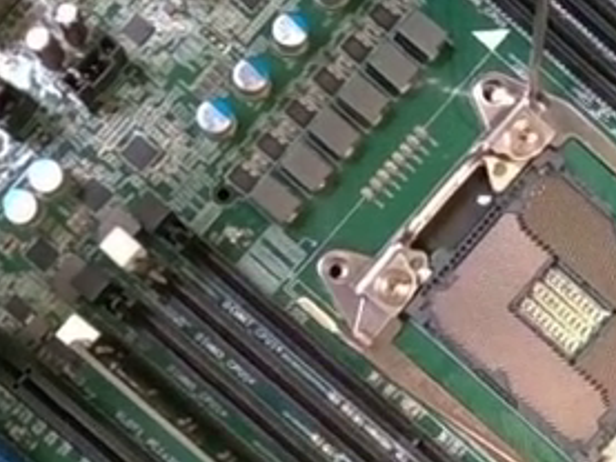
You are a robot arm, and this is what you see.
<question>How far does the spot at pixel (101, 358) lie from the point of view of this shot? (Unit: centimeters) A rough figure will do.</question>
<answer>20 cm or so.</answer>
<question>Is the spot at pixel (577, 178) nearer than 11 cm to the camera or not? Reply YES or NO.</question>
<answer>NO.</answer>
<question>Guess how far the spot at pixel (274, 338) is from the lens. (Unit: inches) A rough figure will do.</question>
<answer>The depth is 8 in.</answer>
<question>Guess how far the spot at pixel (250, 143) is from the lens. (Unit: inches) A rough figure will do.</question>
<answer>The camera is 8 in from the spot at pixel (250, 143).</answer>
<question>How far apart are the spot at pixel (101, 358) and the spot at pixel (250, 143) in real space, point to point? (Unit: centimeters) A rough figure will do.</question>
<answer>Roughly 6 cm.</answer>
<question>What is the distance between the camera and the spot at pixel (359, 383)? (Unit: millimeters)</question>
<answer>205 mm, roughly.</answer>
